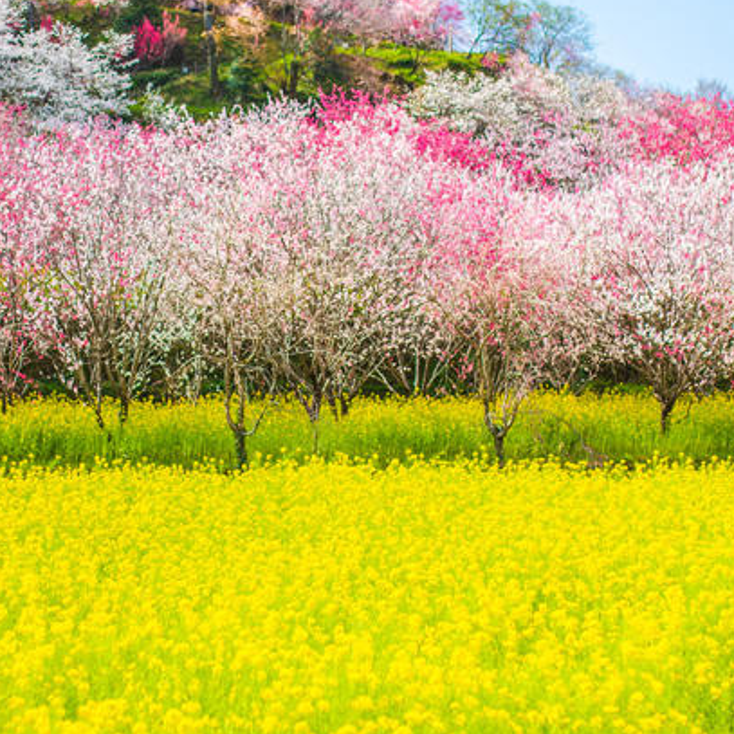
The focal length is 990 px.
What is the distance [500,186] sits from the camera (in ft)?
93.0

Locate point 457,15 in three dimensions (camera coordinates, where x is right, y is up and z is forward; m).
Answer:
(6.34, 24.72, 68.12)

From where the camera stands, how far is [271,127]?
34600 mm

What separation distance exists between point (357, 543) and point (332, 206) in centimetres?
1052

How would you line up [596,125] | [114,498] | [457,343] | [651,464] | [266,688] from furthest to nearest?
[596,125]
[457,343]
[651,464]
[114,498]
[266,688]

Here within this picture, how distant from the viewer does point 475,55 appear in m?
62.1

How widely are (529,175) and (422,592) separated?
37.8 metres

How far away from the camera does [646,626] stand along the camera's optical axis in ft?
26.8

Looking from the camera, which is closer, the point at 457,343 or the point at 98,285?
the point at 98,285

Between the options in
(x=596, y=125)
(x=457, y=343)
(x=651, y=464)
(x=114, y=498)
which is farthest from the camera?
(x=596, y=125)

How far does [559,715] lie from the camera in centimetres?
694

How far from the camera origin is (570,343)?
23151 mm

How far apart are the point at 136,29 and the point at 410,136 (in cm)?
2149

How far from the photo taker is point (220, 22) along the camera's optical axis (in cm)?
5632

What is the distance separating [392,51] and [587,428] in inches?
1867

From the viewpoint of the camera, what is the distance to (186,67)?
54.5 m

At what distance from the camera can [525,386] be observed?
17003 millimetres

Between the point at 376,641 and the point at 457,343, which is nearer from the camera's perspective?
the point at 376,641

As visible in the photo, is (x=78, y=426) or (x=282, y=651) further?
(x=78, y=426)

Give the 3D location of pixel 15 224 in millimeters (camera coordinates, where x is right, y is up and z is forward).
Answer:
(-7819, 3173, 21867)

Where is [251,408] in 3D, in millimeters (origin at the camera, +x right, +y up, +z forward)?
(-2561, -912, 22006)

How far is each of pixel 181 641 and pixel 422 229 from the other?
1772cm

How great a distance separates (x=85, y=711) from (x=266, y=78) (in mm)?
47969
